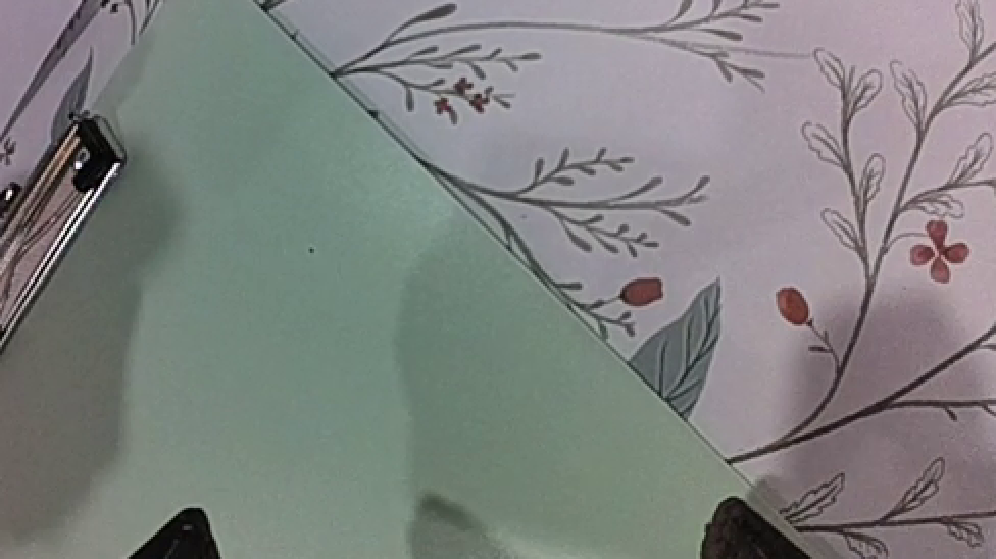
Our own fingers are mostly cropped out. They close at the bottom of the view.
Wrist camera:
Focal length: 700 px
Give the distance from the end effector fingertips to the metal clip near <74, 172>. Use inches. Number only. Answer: 6
